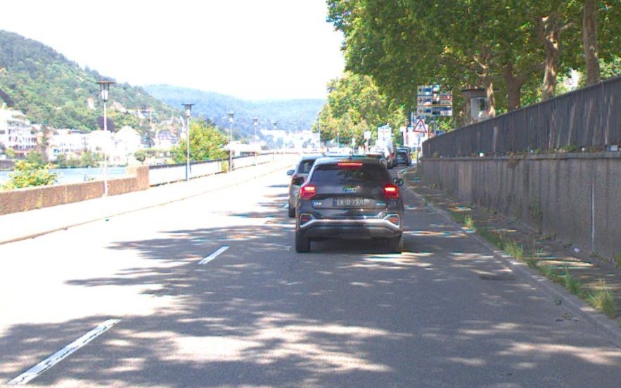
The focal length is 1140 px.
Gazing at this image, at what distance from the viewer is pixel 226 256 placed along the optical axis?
18069 millimetres

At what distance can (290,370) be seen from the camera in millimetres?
8377

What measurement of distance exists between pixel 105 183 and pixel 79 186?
12.0 feet

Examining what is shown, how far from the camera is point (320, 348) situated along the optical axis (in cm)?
931

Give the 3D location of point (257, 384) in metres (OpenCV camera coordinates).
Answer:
(-0.36, 1.24, 7.83)

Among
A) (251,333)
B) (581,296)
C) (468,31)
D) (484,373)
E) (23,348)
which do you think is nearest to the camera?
(484,373)

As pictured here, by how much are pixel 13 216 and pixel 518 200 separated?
48.6ft

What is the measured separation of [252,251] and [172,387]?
36.3ft

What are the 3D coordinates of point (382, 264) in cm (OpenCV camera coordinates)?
(108, 100, 1682)

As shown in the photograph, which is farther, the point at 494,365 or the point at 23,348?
the point at 23,348

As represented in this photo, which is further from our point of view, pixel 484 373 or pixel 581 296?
pixel 581 296

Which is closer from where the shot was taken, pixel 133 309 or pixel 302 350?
pixel 302 350

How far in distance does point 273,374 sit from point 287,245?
12.2 m

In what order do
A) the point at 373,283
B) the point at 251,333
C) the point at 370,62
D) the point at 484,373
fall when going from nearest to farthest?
1. the point at 484,373
2. the point at 251,333
3. the point at 373,283
4. the point at 370,62

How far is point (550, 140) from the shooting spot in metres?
21.3

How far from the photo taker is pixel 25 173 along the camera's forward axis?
38.1 m

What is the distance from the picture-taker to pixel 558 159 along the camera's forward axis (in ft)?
64.5

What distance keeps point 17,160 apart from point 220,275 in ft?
83.8

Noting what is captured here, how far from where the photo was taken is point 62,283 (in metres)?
14.7

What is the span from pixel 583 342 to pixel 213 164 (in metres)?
69.6

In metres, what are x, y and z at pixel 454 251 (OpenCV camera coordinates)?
(2.43, 0.93, 19.08)

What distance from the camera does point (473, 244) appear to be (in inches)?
808

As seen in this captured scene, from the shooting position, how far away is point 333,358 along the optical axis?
883 cm
